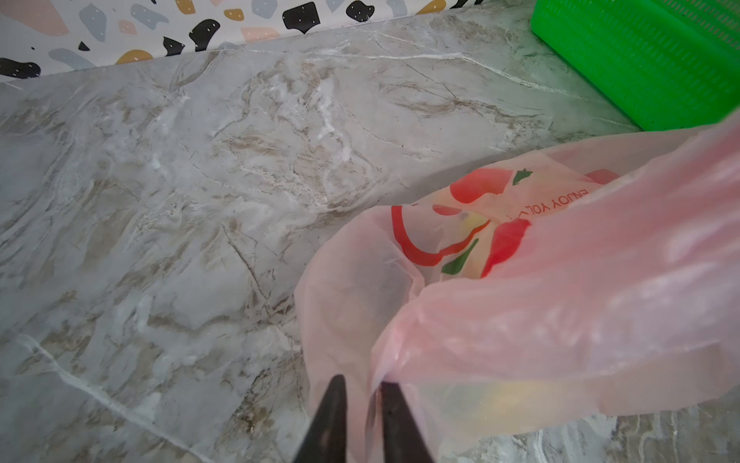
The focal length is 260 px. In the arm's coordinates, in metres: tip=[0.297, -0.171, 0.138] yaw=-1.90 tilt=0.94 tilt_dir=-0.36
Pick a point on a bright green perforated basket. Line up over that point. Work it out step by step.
Bright green perforated basket: at (656, 52)
Spot straight below the gripper: (357, 390)
Offset right in the image ≈ 0.325 m
Offset up in the image ≈ 0.303 m
Image right, in the arm's axes = (cos(yaw), sin(yaw)) = (cos(-1.90), sin(-1.90)) = (-0.323, -0.946)
Image up, in the arm's axes = (-sin(yaw), cos(yaw)) = (0.946, -0.323)
Move = offset right * image right + offset up * image up = 0.325 * (-0.323, -0.946) + 0.303 * (0.946, -0.323) = (0.182, -0.405) m
New position = tip + move = (0.297, -0.171) + (0.182, -0.405) = (0.479, -0.576) m
Length of the move = sqrt(0.182^2 + (-0.405)^2) = 0.444 m
Lined up to begin with (within 0.02 m)? 0.444 >= 0.02, so no
